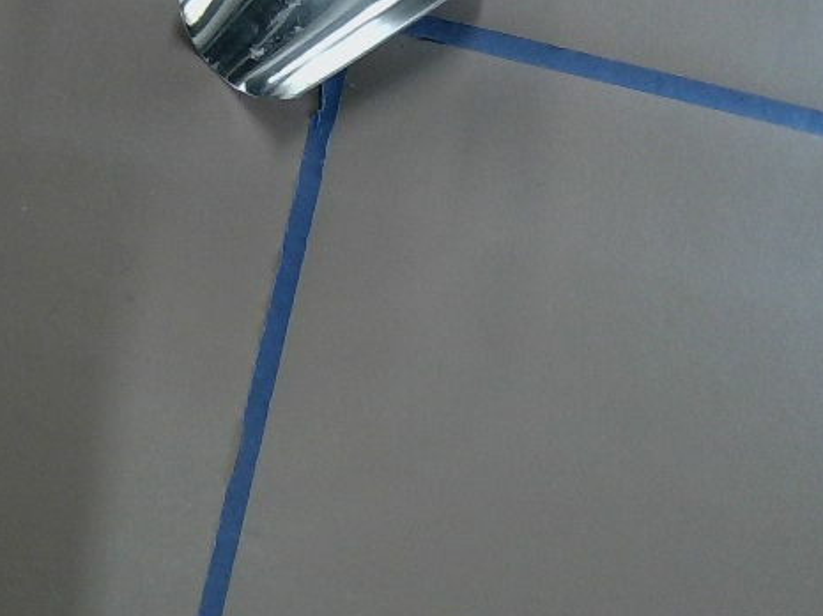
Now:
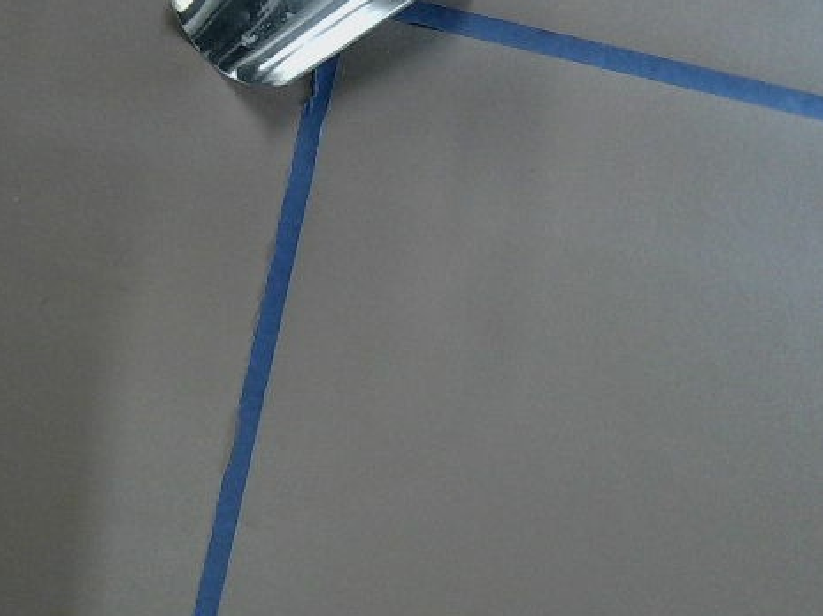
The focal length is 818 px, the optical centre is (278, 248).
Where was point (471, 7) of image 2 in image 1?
[479, 22]
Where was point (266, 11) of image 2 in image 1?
[275, 24]
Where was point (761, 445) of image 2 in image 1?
[763, 459]
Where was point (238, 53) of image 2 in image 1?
[246, 66]
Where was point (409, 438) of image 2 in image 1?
[413, 449]
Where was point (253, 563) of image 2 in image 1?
[257, 573]
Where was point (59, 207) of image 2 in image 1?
[67, 218]
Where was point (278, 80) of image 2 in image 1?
[287, 93]
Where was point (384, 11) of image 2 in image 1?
[394, 25]
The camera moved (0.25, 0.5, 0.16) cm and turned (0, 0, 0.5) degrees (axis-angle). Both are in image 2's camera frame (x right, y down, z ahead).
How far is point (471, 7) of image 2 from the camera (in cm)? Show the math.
Match in image 1: (479, 22)
Lens distortion: small
With the camera's turn undone = (479, 22) rotated by (0, 0, -0.5) degrees = (477, 20)
Disparity in y = 20 - 7 = 13 px
Pixels from centre = 20 - 248 = -228 px
Depth = (focal length × move down - pixels from centre × move ahead) / disparity = (818 × 0.5 - (-228) × 0.16) / 13 = (409 - (-36.48)) / 13 = 445.48 / 13 = 34.3 cm
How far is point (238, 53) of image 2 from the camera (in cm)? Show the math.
Match in image 1: (246, 66)
Lens distortion: small
With the camera's turn undone = (246, 66) rotated by (0, 0, -0.5) degrees = (244, 66)
Disparity in y = 66 - 53 = 13 px
Pixels from centre = 66 - 248 = -182 px
Depth = (focal length × move down - pixels from centre × move ahead) / disparity = (818 × 0.5 - (-182) × 0.16) / 13 = (409 - (-29.12)) / 13 = 438.12 / 13 = 33.7 cm
